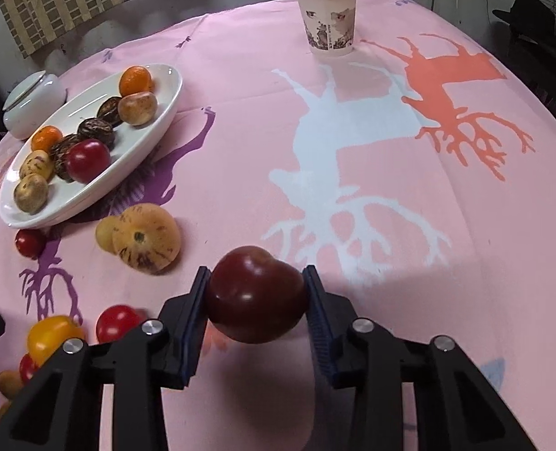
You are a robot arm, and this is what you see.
The dark red plum @ (256,295) is at a depth of 96 mm.
The spot at (215,218) is at a depth of 178 mm.
Comparing the spot at (305,425) with the spot at (423,36), the nearer to the camera is the spot at (305,425).
The segment joining the spot at (423,36) and the dark red plum @ (256,295) has a length of 364 mm.
